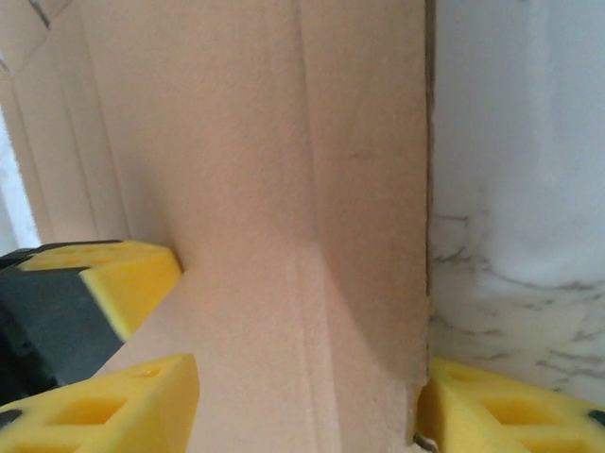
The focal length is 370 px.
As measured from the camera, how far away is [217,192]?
0.466 feet

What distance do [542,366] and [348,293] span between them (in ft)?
0.15

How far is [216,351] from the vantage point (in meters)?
0.17

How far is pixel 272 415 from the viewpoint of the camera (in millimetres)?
152

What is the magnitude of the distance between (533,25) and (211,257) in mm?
132

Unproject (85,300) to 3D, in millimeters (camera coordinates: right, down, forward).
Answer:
(-87, 29, 149)

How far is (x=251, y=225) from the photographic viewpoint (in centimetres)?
13.1

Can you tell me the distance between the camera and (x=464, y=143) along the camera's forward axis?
0.249 ft

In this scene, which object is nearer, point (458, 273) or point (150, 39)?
point (458, 273)

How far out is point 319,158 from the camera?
0.10m

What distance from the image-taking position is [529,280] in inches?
2.90

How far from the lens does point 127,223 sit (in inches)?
8.60

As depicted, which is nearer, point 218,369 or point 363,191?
point 363,191

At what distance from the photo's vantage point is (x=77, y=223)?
0.29 meters

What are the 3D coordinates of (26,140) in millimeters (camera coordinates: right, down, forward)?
(-254, -83, 340)

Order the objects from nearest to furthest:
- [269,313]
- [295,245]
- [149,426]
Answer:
[149,426] → [295,245] → [269,313]

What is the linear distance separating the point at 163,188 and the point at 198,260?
0.131ft

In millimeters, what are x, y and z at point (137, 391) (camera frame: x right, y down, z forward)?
(-32, 32, 72)

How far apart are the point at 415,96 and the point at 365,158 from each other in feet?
0.06

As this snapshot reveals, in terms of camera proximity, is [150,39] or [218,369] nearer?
[150,39]

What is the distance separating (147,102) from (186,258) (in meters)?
0.07

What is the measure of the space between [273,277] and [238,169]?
0.04 meters

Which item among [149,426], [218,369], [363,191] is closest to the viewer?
[149,426]
